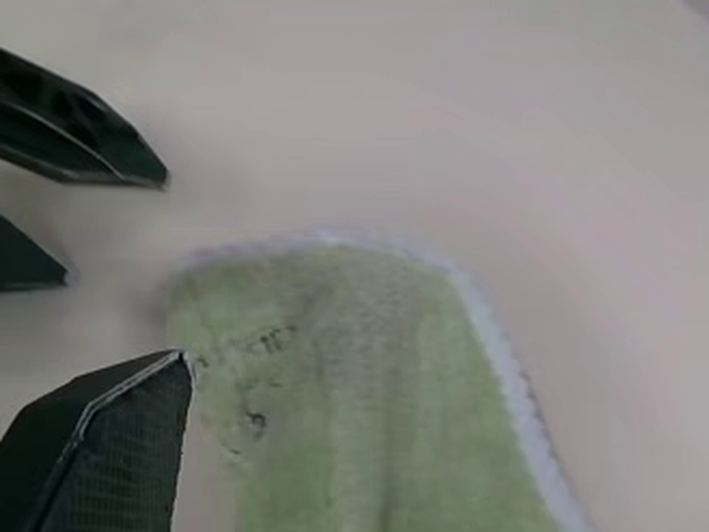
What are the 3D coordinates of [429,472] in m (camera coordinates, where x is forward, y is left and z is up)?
(0.217, -0.020, -0.054)

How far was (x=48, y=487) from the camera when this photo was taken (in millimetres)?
66

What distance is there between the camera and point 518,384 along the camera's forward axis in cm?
24.5

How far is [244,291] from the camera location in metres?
0.262

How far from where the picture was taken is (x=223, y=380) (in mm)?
236

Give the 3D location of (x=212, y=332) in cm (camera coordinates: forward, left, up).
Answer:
(24.8, 4.1, -2.0)

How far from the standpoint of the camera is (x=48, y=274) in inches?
10.00

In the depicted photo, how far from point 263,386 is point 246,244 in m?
0.064

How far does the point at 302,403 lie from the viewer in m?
0.232

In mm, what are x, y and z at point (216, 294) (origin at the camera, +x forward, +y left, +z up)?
(261, 42, -9)

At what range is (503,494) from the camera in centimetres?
21.1

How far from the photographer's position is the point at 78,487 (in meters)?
0.069

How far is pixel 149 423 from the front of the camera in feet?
0.291
